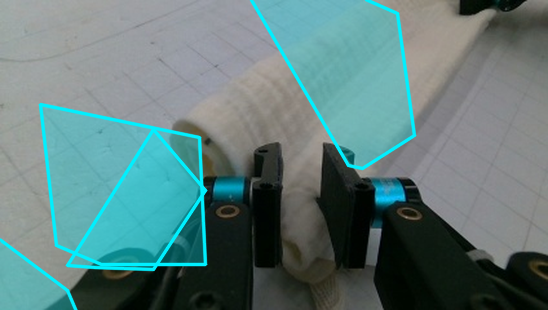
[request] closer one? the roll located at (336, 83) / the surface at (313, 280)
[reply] the surface at (313, 280)
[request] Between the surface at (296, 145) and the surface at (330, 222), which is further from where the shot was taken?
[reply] the surface at (296, 145)
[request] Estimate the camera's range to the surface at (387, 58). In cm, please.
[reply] 17.5 cm
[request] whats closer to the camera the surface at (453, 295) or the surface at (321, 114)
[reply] the surface at (453, 295)
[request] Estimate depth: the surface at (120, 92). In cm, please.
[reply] 13.7 cm
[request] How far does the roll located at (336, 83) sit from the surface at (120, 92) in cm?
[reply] 10.9 cm
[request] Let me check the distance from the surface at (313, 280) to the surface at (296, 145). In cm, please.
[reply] 5.1 cm
